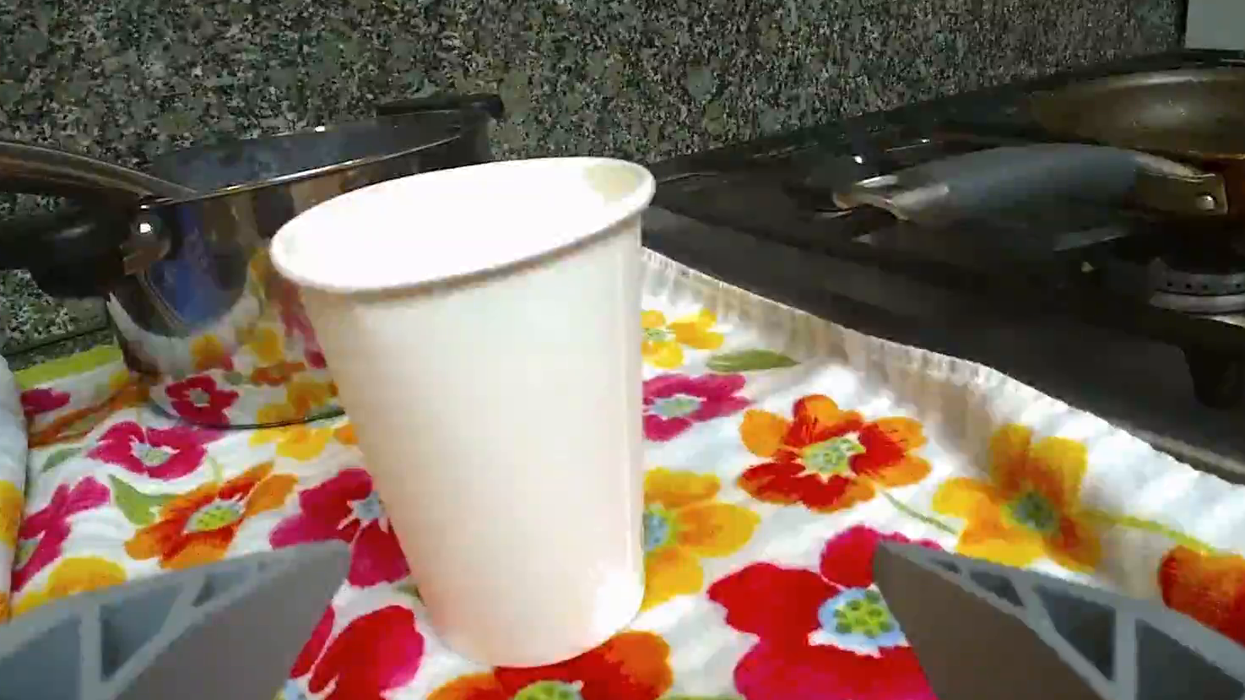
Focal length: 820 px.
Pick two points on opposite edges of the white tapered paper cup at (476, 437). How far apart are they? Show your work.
True size ≈ 12.7 cm
Endpoints: (459, 168), (492, 669)
Apparent size = √((492 − 459)² + (669 − 168)²) = 502 px
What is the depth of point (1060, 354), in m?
0.281
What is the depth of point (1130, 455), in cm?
20.2
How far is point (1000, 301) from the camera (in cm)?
32.2
